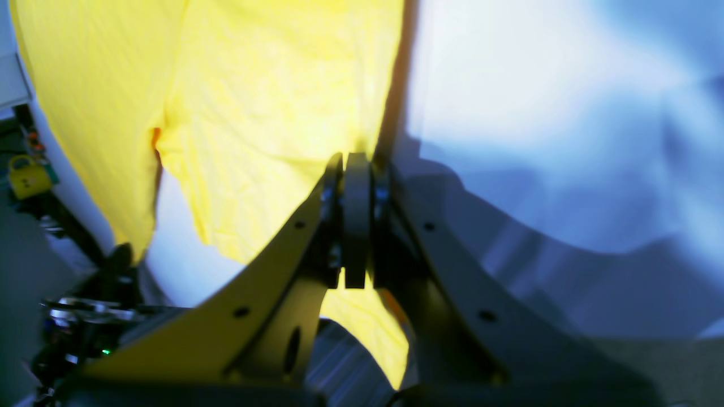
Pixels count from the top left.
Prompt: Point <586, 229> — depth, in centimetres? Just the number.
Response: 9.9

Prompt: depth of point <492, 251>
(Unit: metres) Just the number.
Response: 0.120

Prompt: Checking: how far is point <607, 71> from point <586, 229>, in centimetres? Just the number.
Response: 4.8

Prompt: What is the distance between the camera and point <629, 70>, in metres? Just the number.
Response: 0.079

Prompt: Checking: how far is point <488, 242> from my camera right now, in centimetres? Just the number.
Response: 12.0

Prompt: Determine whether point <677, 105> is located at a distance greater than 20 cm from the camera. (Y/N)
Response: N

